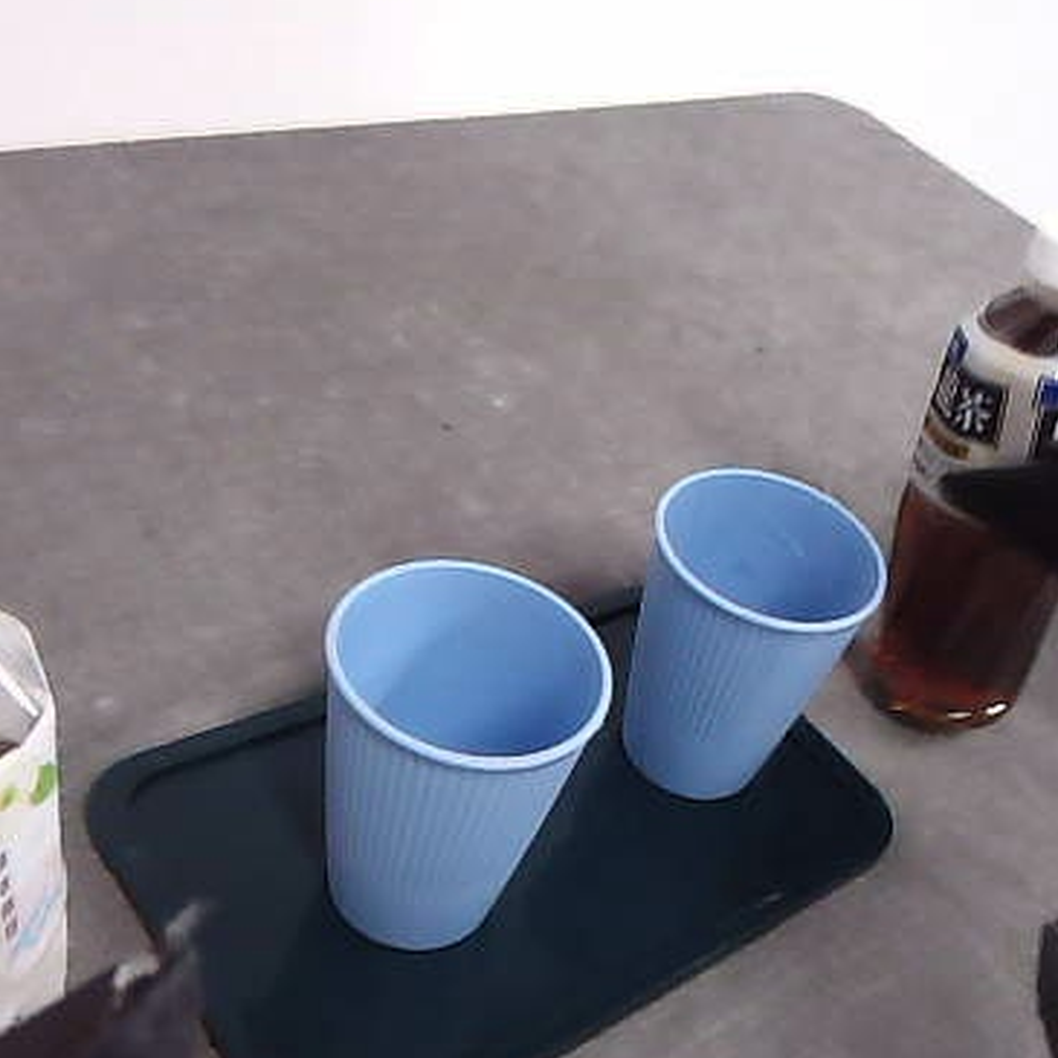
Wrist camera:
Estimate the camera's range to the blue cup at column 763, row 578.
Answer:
19.6 inches
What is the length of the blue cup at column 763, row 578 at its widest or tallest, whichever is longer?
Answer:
4.8 inches
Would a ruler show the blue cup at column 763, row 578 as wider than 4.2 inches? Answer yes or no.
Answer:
no
